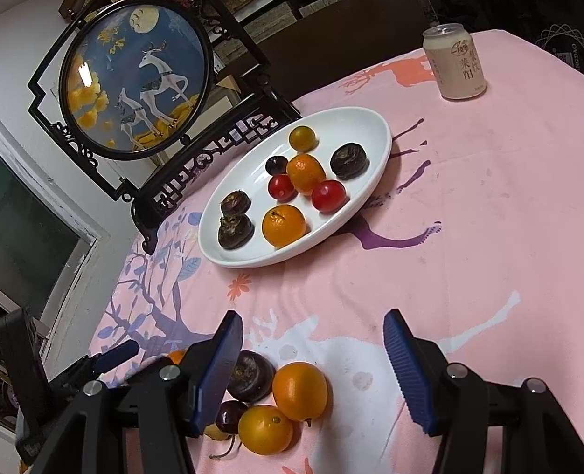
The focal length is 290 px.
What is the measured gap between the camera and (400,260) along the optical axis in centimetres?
20.4

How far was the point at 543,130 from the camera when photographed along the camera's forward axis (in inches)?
7.00

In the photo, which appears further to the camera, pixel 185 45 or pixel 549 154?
pixel 185 45

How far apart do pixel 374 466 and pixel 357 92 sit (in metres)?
0.502

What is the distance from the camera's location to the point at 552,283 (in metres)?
0.119

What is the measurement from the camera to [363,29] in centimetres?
83.5

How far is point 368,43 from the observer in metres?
0.874

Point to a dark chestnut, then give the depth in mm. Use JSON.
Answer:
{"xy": [249, 377], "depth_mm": 192}

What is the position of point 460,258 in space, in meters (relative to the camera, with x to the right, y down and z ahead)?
(0.116, 0.015, 0.173)

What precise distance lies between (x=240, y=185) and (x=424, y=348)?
364 mm

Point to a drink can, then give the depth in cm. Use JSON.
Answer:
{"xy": [457, 62], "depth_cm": 24.1}

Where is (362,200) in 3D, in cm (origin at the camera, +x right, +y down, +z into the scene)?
(5.8, -3.1, 23.4)

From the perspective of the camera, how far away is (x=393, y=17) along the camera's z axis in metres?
0.763

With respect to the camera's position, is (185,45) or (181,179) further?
(181,179)

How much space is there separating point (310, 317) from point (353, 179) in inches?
5.86

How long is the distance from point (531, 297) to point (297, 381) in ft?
0.501

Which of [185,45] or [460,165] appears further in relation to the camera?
[185,45]

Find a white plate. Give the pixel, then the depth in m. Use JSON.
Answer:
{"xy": [366, 134], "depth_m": 0.313}

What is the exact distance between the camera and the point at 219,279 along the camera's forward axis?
32.2 centimetres

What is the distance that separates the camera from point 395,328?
10.3 cm
